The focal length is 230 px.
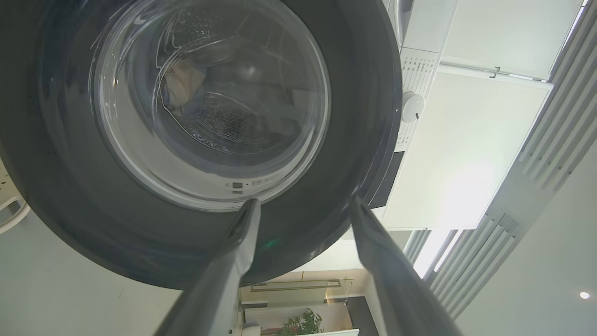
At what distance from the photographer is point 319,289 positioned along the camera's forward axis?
165.14 inches

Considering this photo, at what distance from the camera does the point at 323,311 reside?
4.507 meters
